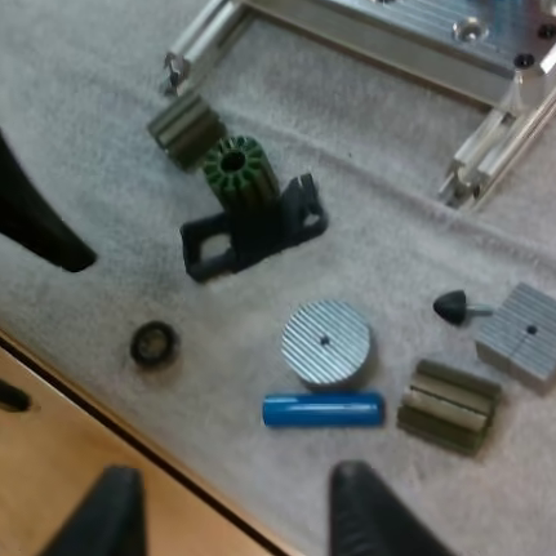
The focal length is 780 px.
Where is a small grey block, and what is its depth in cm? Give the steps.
Location: (534, 334)
Edges: (510, 375), (553, 299)
Size in pixels = √((553 − 510)² + (375 − 299)²) = 87 px
True size ≈ 4.3 cm
Distance = focal length × true size / size in pixels = 780 × 4.3 / 87 = 38.6 cm
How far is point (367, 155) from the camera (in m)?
0.496
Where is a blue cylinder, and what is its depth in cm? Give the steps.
Location: (361, 408)
Edges: (262, 409), (383, 409)
Size in pixels = 383 − 262 = 121 px
True size ≈ 6.5 cm
Distance = focal length × true size / size in pixels = 780 × 6.5 / 121 = 41.9 cm
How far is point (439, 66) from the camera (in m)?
0.462
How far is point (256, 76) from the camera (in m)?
0.550
